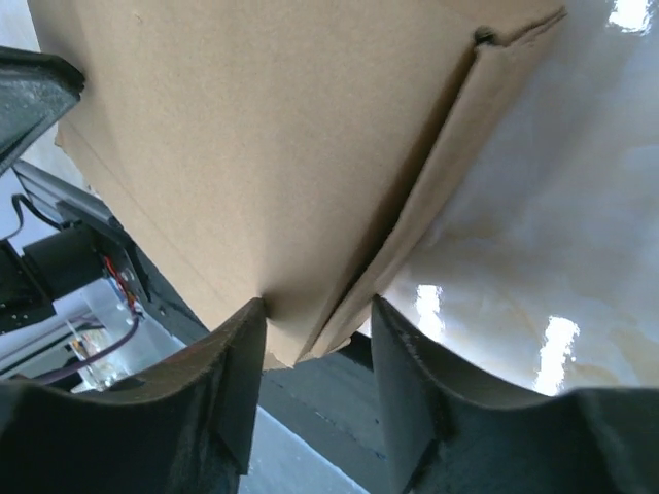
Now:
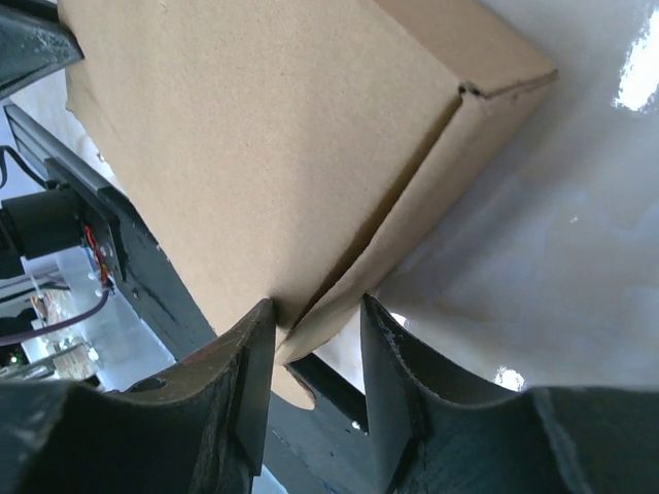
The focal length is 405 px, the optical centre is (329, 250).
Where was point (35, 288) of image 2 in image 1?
[72, 332]
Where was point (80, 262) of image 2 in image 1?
[110, 300]
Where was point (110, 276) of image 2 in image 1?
[137, 301]
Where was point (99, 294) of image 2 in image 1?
[130, 322]
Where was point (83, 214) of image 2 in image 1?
[100, 245]
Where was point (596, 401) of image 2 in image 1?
on the gripper
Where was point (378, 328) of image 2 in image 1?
on the gripper
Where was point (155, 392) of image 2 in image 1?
on the gripper
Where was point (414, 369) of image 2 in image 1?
on the gripper
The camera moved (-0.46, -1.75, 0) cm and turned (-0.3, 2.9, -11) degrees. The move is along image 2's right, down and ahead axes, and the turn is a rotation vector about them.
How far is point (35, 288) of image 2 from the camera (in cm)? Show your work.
Match in image 1: (72, 332)
Lens distortion: small
With the camera's turn undone = (72, 332) rotated by (0.3, -2.9, 11) degrees = (31, 278)
Disparity in y = 278 - 288 = -10 px
Pixels from centre = 278 - 250 = 28 px
Depth = (focal length · move down - pixels from centre · move ahead) / disparity = (405 · (-1.75) - 28 · 0) / (-10) = (-708.75 - 0) / (-10) = -708.75 / (-10) = 70.9 cm
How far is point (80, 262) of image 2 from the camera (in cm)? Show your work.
Match in image 1: (110, 300)
Lens distortion: small
With the camera's turn undone = (110, 300) rotated by (0.3, -2.9, 11) degrees = (77, 253)
Disparity in y = 253 - 262 = -9 px, too small to triangulate
Depth ≈ 54.1 cm
